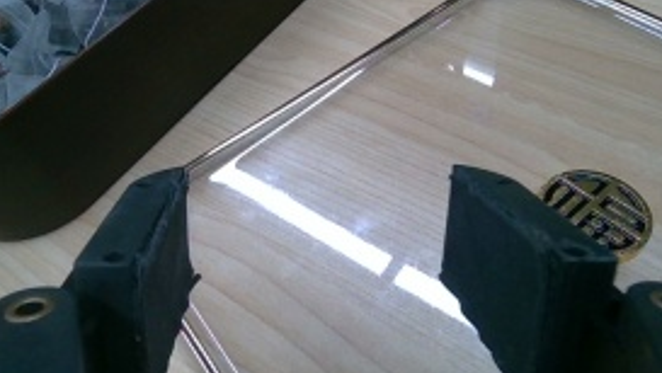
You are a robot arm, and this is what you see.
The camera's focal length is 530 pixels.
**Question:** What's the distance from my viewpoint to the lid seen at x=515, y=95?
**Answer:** 24.3 cm

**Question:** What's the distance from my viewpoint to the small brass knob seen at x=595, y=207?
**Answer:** 17.3 cm

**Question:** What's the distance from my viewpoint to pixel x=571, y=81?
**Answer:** 24.5 cm

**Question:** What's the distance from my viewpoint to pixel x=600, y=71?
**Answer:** 24.8 cm

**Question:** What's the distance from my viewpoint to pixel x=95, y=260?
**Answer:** 6.8 cm

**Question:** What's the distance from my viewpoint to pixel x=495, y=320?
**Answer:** 8.7 cm

